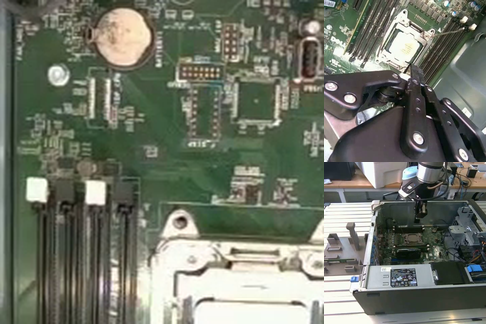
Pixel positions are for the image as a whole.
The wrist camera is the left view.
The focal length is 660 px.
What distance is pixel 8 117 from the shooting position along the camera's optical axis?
25.0 centimetres

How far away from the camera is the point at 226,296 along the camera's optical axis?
0.24m

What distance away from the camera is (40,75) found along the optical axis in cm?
24.8

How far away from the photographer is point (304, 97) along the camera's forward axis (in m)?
0.24

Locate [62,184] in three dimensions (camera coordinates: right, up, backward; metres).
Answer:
(-0.034, -0.008, -0.234)

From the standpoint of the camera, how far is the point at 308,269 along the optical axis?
0.24m

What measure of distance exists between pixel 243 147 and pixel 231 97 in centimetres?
1.9

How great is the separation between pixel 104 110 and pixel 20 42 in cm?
3.9

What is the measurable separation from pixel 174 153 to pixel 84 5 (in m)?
0.06

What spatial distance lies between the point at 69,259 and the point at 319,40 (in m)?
0.12

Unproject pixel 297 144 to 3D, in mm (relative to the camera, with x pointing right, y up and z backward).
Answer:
(51, 6, -244)

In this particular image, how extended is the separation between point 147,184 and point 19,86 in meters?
0.06

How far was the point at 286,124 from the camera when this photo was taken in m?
0.24

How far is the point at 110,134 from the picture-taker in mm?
248

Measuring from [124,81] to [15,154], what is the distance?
0.05 metres

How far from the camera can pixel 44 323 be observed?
0.26 meters

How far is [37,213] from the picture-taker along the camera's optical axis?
25.0cm

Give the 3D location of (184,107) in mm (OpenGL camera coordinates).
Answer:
(9, 20, -245)
